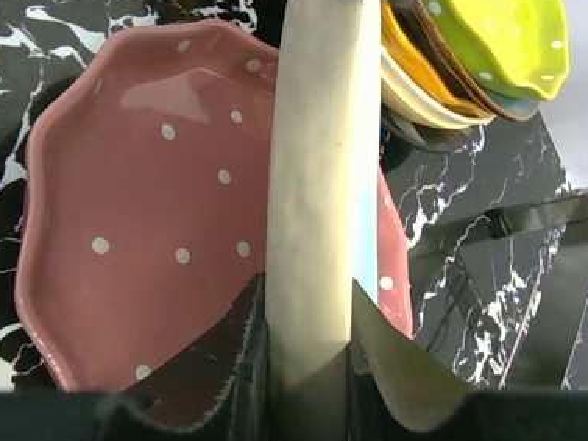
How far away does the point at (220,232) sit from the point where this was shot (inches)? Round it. 10 in
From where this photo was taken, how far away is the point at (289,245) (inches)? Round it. 4 in
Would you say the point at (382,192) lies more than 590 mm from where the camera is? no
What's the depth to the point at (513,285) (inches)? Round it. 18 in
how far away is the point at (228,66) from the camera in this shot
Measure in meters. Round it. 0.26 m
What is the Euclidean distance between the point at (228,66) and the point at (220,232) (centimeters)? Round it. 7 cm
